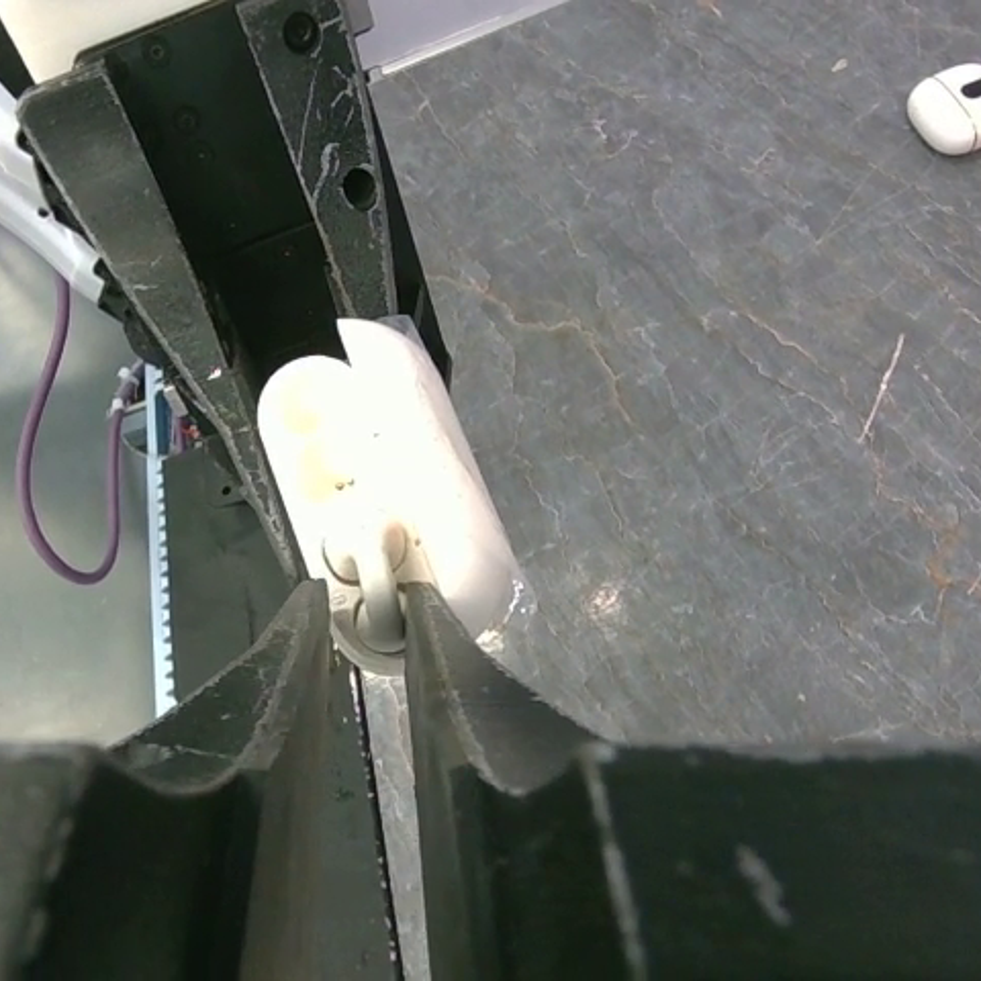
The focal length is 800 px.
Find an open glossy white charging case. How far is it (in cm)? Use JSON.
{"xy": [379, 460], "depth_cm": 15.5}
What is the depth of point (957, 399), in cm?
40.9
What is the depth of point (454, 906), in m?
0.061
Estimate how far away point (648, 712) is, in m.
0.400
